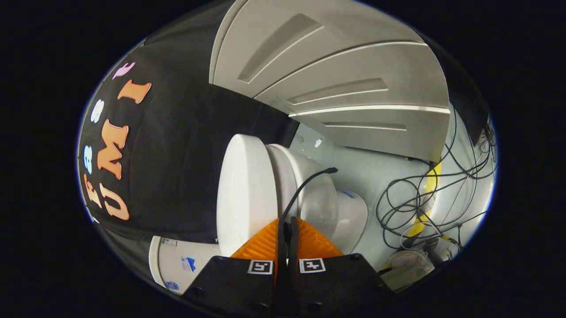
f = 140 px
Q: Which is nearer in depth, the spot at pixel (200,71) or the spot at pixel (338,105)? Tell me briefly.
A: That would be the spot at pixel (338,105).
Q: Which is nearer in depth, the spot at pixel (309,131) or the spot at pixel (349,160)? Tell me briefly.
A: That would be the spot at pixel (349,160).
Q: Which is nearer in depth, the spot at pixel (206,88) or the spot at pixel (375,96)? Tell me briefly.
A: That would be the spot at pixel (375,96).
